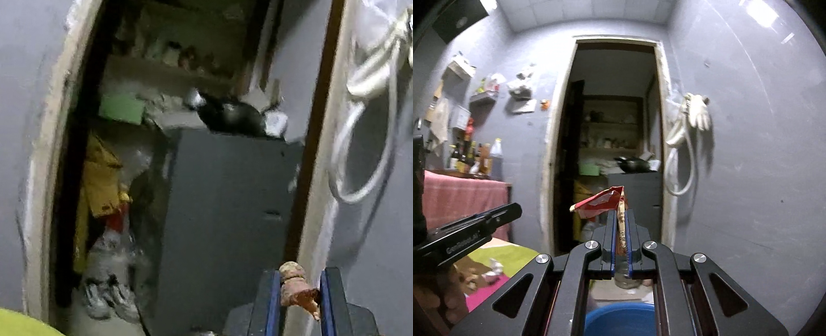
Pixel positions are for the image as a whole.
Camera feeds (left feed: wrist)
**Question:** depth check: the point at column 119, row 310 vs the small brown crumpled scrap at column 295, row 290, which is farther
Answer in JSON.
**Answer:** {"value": "point at column 119, row 310"}

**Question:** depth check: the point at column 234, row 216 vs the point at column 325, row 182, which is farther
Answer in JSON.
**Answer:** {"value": "point at column 234, row 216"}

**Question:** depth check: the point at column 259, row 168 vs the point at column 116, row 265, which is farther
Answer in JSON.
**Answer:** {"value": "point at column 116, row 265"}

